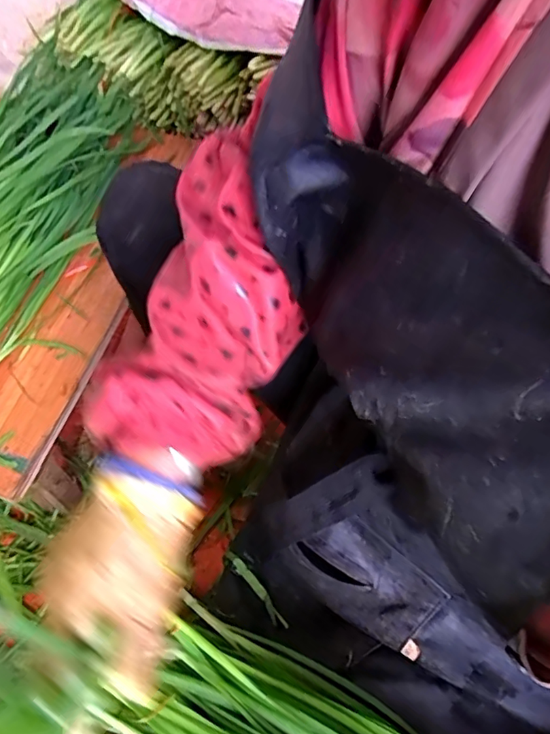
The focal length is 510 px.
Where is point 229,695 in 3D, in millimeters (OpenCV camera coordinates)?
(-27, 198, 279)

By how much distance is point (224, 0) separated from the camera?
2.185 ft

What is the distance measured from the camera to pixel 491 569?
0.23 meters

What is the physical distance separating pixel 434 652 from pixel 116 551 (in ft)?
0.74

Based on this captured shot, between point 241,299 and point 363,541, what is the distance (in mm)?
186

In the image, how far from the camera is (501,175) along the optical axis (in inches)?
7.92

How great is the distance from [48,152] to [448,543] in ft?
2.07

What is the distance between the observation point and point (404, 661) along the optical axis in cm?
33.6

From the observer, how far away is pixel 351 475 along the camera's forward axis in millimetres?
338

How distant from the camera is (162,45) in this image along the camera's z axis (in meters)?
0.71

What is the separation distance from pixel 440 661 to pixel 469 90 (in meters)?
0.32

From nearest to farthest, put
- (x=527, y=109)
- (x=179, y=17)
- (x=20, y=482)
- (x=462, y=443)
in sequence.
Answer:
1. (x=527, y=109)
2. (x=462, y=443)
3. (x=20, y=482)
4. (x=179, y=17)

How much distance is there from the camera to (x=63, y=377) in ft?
1.78

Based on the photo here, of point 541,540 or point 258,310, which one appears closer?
point 541,540

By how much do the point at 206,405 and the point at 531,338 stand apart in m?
0.16

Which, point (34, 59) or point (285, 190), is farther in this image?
point (34, 59)

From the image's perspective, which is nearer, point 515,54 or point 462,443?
point 515,54

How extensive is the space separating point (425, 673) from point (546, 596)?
0.16m

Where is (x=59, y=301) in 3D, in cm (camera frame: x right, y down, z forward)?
(-25.6, -7.4, 59.2)

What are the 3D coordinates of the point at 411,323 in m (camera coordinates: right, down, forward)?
(0.060, -0.017, 0.247)

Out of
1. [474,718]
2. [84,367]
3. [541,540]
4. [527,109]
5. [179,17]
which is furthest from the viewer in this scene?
[179,17]

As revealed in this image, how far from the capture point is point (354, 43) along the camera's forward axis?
250 mm

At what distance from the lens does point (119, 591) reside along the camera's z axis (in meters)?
0.24
